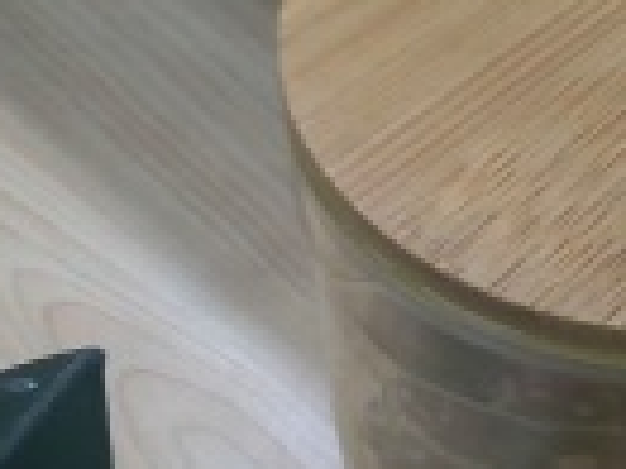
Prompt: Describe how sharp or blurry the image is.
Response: Blurry and low-resolution.

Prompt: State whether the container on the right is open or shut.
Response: It is shut, with a lid on top.

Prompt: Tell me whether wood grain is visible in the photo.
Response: Yes, wood grain is visible.

Prompt: From this vantage point, how far off is the surface at (236, 260)? Roughly is fine.
Response: 28 centimetres

Prompt: Depth check: which is nearer the camera, the untouched lidded jar at (609, 318) or the surface at (78, 74)?
Response: the untouched lidded jar at (609, 318)

